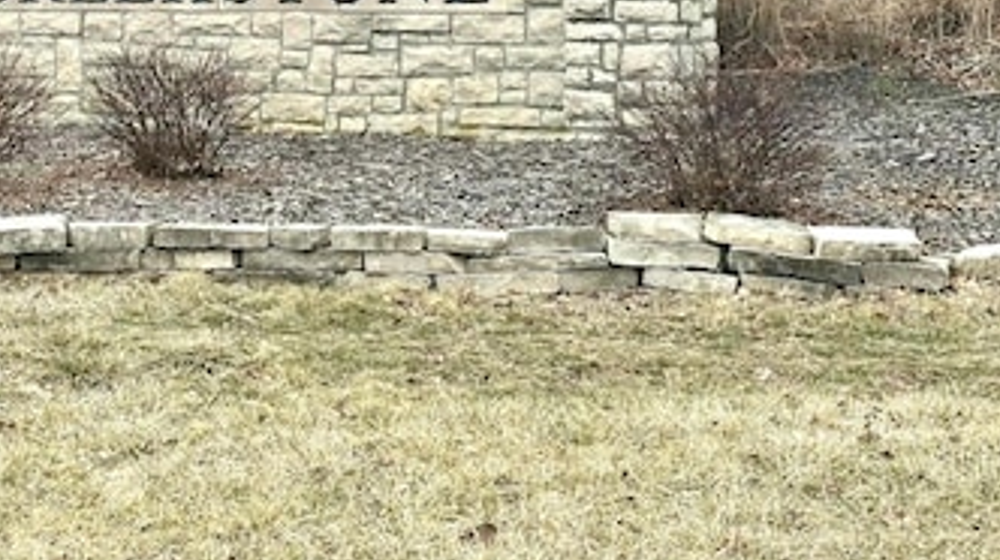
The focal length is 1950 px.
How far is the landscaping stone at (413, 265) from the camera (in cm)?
709.4
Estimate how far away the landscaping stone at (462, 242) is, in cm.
706.2
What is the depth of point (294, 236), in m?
7.160
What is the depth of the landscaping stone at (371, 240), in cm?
712.5
